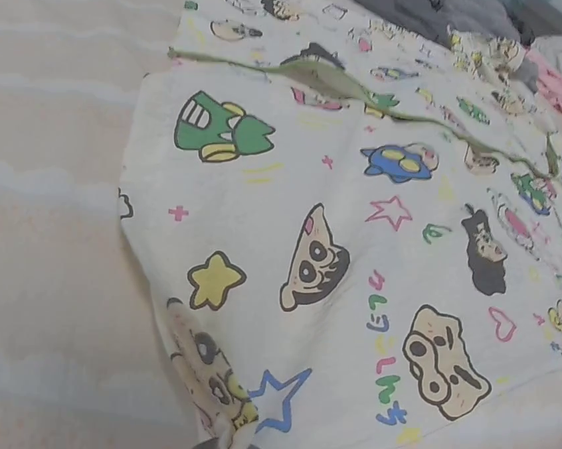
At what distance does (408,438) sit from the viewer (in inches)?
4.45

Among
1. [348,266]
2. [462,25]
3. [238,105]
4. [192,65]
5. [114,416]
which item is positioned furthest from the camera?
[462,25]

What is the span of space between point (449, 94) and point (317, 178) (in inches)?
10.18

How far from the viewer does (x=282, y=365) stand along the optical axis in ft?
0.35

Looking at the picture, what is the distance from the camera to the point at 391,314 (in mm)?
137

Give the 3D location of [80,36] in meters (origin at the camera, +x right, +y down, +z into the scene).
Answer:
(-0.138, -0.141, 0.208)

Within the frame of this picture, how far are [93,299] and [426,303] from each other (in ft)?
0.45

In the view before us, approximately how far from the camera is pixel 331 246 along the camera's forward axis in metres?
0.15

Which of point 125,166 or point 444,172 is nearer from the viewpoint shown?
point 125,166

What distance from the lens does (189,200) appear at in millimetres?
135

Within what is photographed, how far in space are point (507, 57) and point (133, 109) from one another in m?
0.59

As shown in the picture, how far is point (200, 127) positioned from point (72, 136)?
6.3 cm

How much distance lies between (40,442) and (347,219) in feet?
0.49

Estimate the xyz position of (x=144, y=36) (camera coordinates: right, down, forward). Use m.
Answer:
(-0.097, -0.145, 0.231)

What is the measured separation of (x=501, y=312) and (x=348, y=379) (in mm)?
107

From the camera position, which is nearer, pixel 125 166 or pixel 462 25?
pixel 125 166

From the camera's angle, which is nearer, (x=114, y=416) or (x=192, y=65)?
(x=114, y=416)

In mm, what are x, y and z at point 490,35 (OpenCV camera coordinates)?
(365, -327, 522)

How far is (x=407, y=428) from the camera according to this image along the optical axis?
0.11 meters

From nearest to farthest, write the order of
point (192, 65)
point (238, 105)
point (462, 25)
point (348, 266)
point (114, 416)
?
point (114, 416) < point (348, 266) < point (238, 105) < point (192, 65) < point (462, 25)

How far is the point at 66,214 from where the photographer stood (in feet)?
0.39

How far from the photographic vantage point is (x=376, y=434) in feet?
0.35

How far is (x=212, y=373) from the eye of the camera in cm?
9.5
